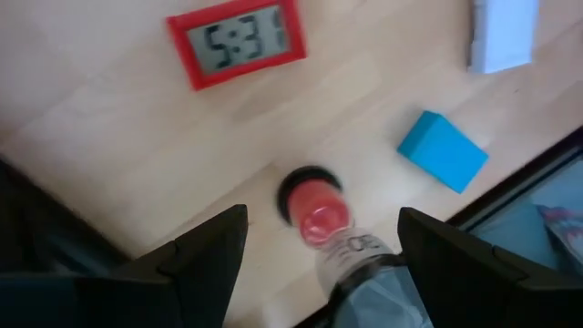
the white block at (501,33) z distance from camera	179 mm
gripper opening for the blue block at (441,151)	35 mm
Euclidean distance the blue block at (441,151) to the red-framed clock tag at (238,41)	150 mm
